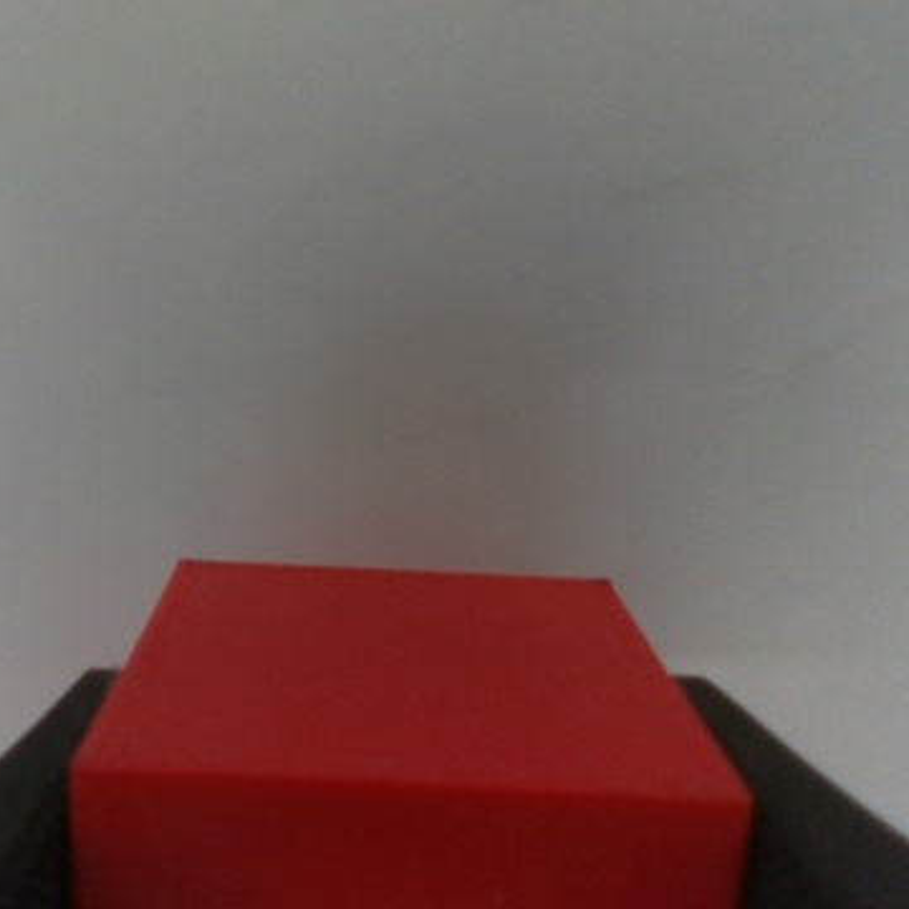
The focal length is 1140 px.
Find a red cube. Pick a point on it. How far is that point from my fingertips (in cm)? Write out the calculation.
Where the fingertips would meet: at (377, 768), depth ≈ 11.9 cm
Red cube: at (400, 741), depth ≈ 9.2 cm
Forward = object depth − fingertip depth = 9.2 − 11.9 = -2.7 cm
Right of the fingertips ≈ 0.0 cm
Down from the fingertips ≈ -0.9 cm
Total distance = √(forward² + right² + down²) = √((-2.7)² + 0.0² + (-0.9)²) = 2.8 cm
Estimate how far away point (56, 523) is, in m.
0.156
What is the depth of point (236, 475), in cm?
15.5
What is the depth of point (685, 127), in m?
0.149
